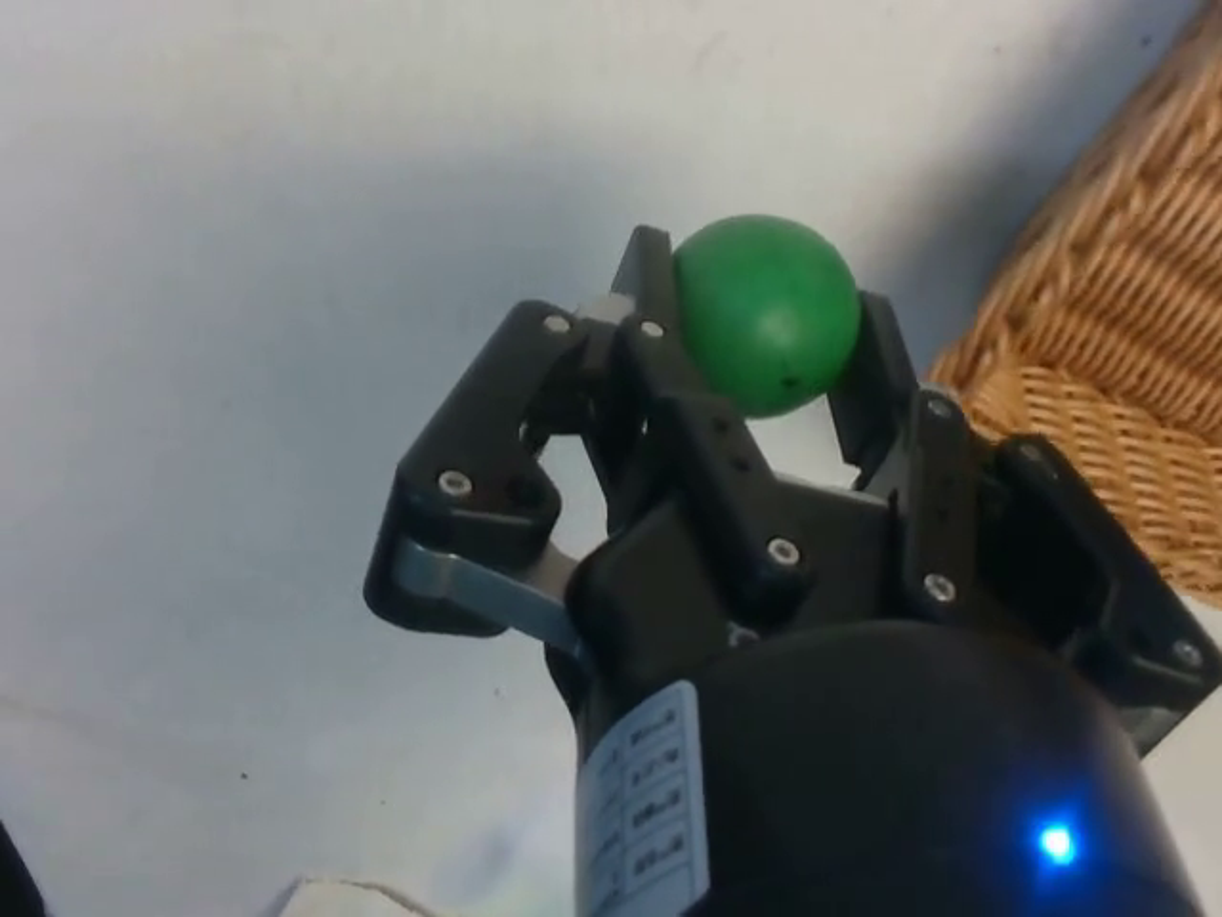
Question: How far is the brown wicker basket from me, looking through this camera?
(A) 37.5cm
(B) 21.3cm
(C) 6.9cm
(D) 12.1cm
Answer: A

